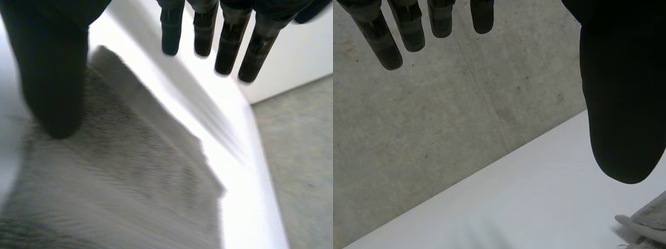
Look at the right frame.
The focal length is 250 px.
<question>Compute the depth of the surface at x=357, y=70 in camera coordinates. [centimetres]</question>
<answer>56.1 cm</answer>
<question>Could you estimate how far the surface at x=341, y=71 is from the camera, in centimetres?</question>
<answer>55.0 cm</answer>
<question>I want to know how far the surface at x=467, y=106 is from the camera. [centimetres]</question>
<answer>65.6 cm</answer>
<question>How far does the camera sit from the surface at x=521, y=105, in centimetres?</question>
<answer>71.1 cm</answer>
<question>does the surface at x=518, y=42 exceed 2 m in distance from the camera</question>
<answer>no</answer>
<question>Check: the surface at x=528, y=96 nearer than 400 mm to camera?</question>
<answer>no</answer>
